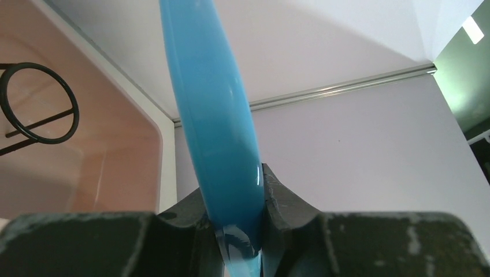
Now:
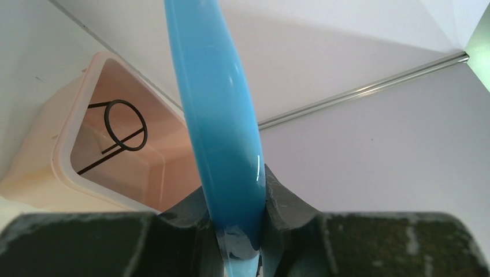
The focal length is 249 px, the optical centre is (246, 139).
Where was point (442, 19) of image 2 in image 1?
[425, 26]
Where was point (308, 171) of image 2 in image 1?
[273, 168]
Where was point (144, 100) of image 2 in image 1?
[78, 69]
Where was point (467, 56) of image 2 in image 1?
[435, 68]
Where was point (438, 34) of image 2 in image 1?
[417, 41]
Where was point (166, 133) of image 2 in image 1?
[110, 116]
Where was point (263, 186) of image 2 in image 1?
on the gripper
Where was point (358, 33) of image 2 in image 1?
[345, 26]
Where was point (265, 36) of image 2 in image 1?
[246, 11]
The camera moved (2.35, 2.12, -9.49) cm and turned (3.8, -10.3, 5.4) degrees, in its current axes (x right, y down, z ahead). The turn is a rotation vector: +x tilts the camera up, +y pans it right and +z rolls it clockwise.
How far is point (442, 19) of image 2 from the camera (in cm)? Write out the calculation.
Same point in image 1: (425, 26)
Lens distortion: small
Without the rotation = (425, 26) rotated by (-3.8, 10.3, -5.4) degrees = (483, 9)
Disparity in x = 483 − 442 = 41 px
Pixels from centre = 483 − 246 = 237 px
Depth = (focal length × move right − pixels from centre × move ahead) / disparity = (249 × 2.35 − 237 × (-9.49)) / 41 = (585.15 − (-2249.13)) / 41 = 2834.28 / 41 = 69.1 cm
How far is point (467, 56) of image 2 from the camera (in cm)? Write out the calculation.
Same point in image 1: (435, 68)
Lens distortion: small
Without the rotation = (435, 68) rotated by (-3.8, 10.3, -5.4) degrees = (504, 53)
Disparity in x = 504 − 467 = 37 px
Pixels from centre = 504 − 246 = 258 px
Depth = (focal length × move right − pixels from centre × move ahead) / disparity = (249 × 2.35 − 258 × (-9.49)) / 37 = (585.15 − (-2448.42)) / 37 = 3033.57 / 37 = 82.0 cm
